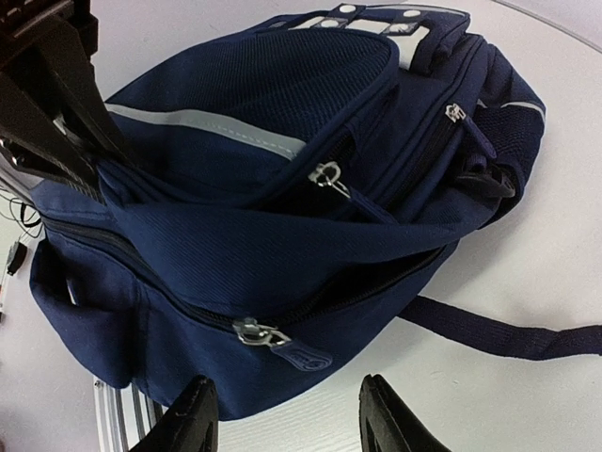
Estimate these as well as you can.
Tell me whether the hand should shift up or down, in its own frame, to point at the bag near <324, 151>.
In the end effector's frame, pointing straight at the bag near <324, 151> requires the gripper to move up.
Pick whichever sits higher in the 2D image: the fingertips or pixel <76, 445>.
The fingertips are higher in the 2D image.
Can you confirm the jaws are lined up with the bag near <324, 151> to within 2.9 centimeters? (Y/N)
N
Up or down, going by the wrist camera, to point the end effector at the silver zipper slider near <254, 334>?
To point right at the silver zipper slider near <254, 334>, the image-frame shift for the gripper is up.
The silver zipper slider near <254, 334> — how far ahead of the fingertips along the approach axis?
Depth-wise, along the approach, the silver zipper slider near <254, 334> lies in front of the fingers by 1.4 centimeters.
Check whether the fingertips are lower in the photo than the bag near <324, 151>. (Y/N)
Y.
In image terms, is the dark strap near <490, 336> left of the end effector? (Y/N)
N
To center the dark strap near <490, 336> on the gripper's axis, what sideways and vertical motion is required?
In the gripper's own frame, pointing the fingers straight at the dark strap near <490, 336> calls for a shift of 14.0 centimeters to the right and 7.1 centimeters down.
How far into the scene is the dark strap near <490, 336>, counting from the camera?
Seen from the camera, the dark strap near <490, 336> lies at a depth of 19.6 centimeters.
